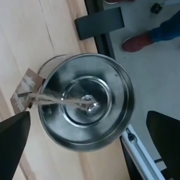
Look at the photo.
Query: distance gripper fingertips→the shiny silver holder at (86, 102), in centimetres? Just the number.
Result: 1.7
